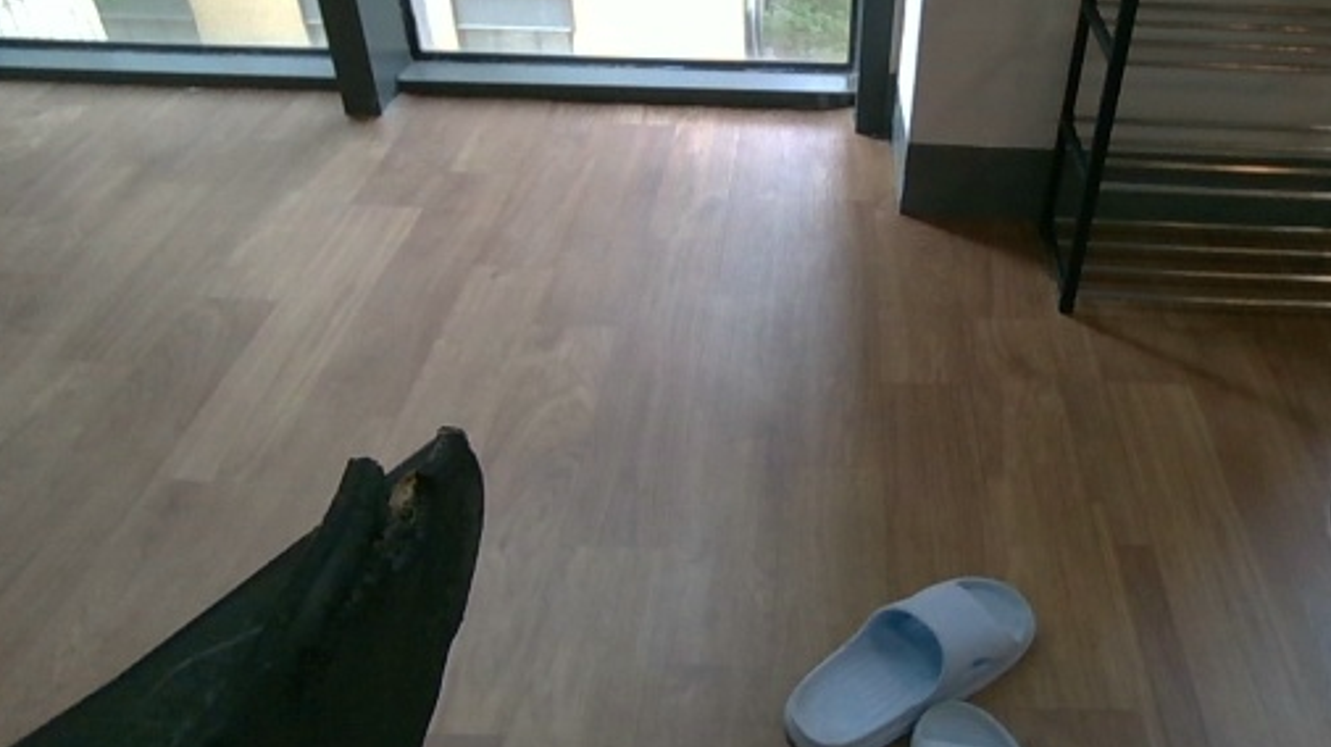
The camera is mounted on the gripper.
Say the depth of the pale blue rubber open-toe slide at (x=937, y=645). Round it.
31 inches

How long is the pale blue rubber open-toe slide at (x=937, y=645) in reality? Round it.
9 inches

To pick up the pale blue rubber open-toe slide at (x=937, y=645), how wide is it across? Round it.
3 inches

